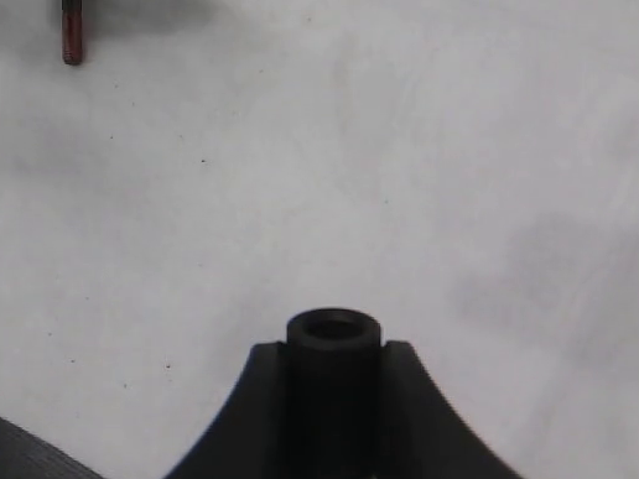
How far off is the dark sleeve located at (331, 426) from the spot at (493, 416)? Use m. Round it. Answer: Estimated: 0.22 m.
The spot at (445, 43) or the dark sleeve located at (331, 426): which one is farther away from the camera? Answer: The more distant is the spot at (445, 43).
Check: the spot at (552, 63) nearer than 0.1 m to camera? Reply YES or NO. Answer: NO.
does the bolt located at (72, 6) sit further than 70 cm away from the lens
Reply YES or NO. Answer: NO.
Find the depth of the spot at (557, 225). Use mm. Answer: Maybe 305 mm.
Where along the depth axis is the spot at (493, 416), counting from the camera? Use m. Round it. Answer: It's 0.30 m away.
